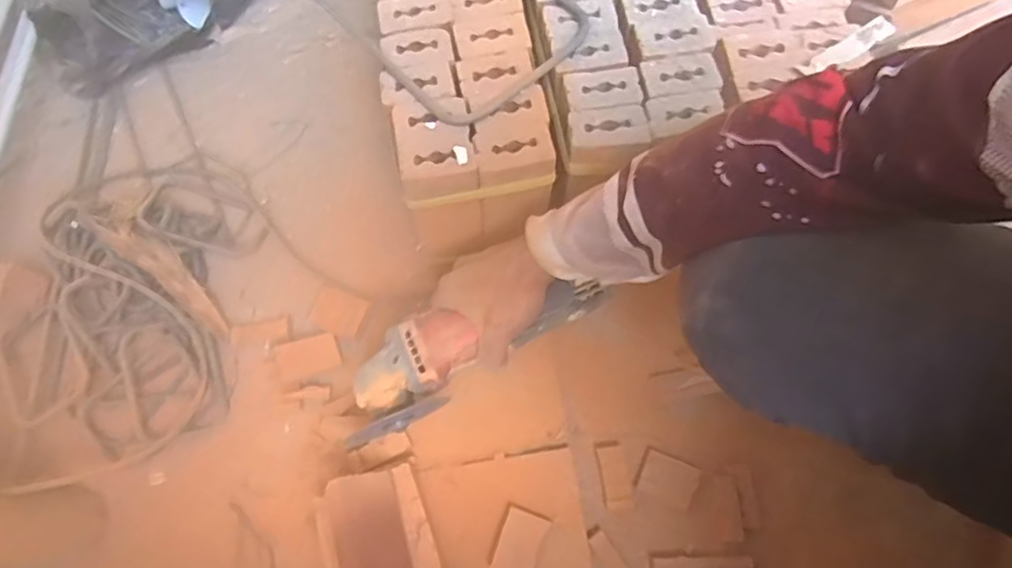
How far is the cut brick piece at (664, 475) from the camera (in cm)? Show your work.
Opposite edges: (639, 469), (697, 491)
Physical size ~ 6.3 cm
Size in pixels = sqrt((697 - 639)**2 + (491 - 469)**2) = 62 px
Focal length ~ 600 px
Distance = focal length * physical size / size in pixels = 600 * 6.3 / 62 = 61.0 cm
